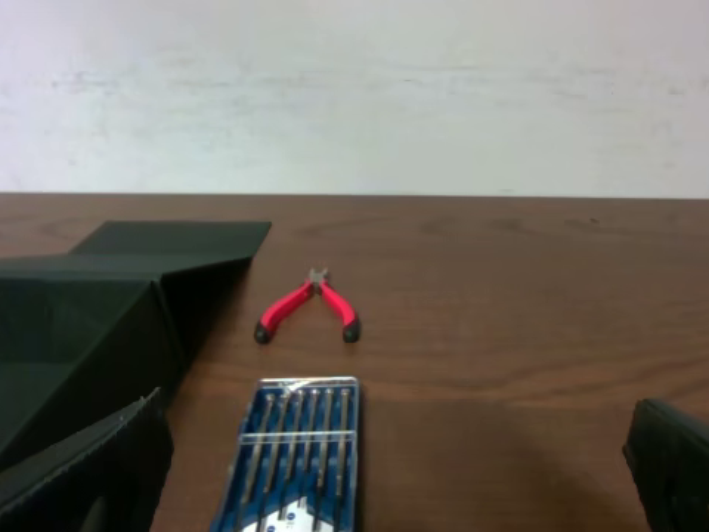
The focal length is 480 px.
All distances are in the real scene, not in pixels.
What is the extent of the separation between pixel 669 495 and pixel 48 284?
359 millimetres

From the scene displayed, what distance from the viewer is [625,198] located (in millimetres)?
561

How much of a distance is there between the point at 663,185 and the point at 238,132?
0.52 m

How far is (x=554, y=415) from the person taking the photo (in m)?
0.30

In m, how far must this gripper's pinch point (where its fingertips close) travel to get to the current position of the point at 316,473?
0.19

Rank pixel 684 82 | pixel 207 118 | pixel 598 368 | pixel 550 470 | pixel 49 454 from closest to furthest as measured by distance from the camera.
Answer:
pixel 49 454
pixel 550 470
pixel 598 368
pixel 684 82
pixel 207 118

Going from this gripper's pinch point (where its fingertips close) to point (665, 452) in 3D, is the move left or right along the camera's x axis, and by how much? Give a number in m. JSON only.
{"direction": "right", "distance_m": 0.046}

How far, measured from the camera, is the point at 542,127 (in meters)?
0.54

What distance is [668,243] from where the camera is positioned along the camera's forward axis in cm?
46.7

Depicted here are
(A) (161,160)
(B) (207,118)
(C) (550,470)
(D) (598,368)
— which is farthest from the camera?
(A) (161,160)

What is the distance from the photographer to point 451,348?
14.05 inches

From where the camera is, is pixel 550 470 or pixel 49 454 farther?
pixel 550 470

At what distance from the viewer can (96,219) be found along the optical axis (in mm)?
589

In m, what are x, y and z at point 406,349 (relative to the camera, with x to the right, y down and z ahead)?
(0.040, 0.063, 0.361)

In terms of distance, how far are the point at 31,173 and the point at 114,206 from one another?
0.14 meters

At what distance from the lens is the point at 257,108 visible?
575 millimetres

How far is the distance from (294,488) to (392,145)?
0.42 meters

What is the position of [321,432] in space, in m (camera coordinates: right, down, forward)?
(-0.019, 0.098, 0.287)

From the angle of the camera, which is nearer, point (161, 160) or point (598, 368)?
point (598, 368)

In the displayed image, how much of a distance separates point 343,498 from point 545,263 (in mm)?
297

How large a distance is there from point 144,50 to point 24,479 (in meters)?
0.60

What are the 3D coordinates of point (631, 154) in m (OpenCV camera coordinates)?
(0.327, -0.132, 0.537)

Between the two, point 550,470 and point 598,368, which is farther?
point 598,368

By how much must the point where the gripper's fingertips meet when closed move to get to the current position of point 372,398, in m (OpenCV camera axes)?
(0.005, 0.054, 0.227)

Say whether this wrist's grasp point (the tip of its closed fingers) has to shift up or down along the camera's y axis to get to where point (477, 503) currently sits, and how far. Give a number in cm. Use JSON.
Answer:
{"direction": "down", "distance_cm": 9.3}

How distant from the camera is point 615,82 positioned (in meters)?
0.50

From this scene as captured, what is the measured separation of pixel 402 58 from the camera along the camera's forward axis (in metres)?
0.52
